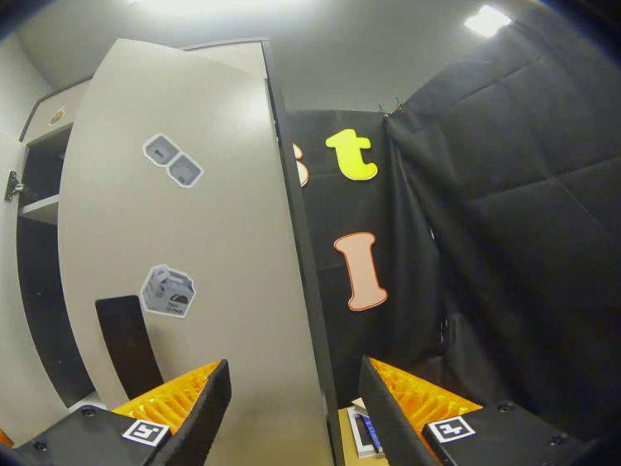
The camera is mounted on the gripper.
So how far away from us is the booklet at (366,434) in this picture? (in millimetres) 500 millimetres
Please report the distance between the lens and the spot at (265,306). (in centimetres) 27.0 centimetres
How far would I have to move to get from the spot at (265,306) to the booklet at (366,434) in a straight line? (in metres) 0.604 metres
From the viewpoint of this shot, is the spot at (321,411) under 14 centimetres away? No
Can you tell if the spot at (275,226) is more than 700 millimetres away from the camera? No
